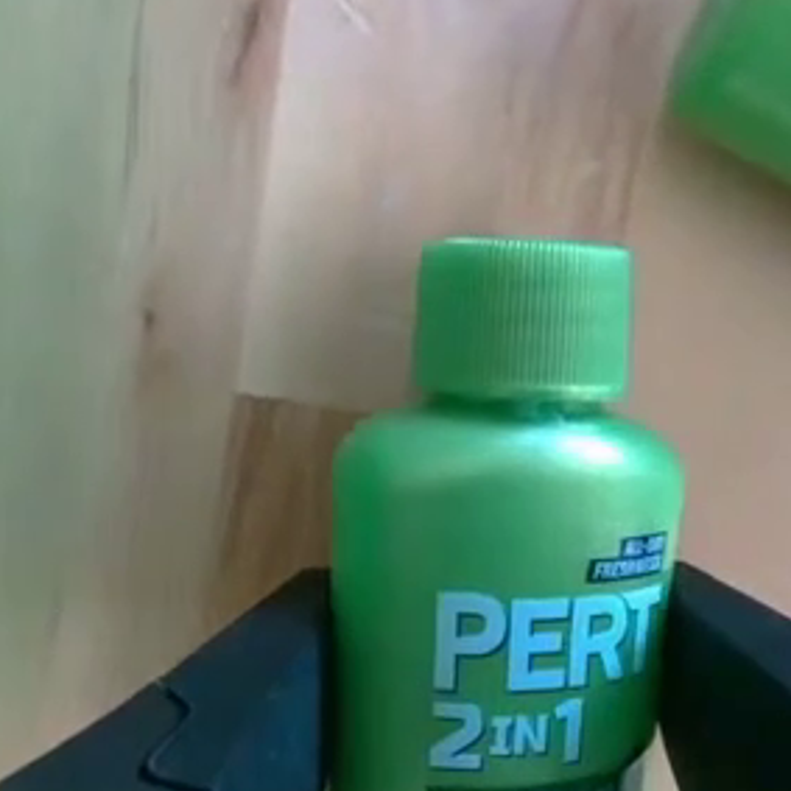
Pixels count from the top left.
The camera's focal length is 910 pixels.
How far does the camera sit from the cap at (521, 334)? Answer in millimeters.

85

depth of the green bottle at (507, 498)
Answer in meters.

0.082

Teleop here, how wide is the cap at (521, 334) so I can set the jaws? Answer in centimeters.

1.5

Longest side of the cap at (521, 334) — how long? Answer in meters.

0.021

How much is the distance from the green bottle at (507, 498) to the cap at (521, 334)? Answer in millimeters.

16

